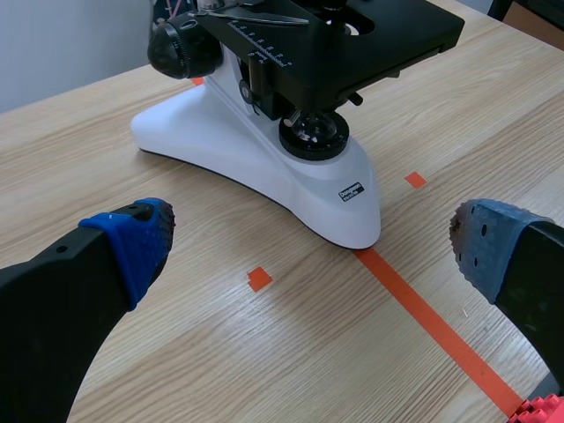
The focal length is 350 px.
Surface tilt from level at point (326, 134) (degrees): 24 degrees
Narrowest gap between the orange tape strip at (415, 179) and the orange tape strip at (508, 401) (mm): 105 millimetres
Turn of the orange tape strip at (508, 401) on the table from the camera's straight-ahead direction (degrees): 37 degrees
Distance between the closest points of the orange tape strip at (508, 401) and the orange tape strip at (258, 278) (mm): 87 millimetres
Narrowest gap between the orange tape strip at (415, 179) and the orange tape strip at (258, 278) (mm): 199 millimetres
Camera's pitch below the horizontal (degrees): 54 degrees
